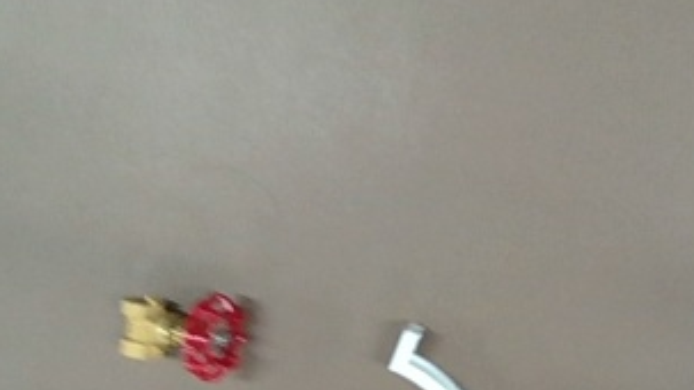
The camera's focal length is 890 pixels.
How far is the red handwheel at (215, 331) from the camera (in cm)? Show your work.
Actual size ~ 5.0 cm
Edges: (208, 380), (221, 294)
Size in pixels = sqrt((221 - 208)**2 + (380 - 294)**2) = 87 px
Depth = focal length * actual size / size in pixels = 890 * 5.0 / 87 = 51.1 cm
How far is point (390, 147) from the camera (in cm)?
52.8
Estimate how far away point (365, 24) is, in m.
0.522
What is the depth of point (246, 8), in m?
0.528
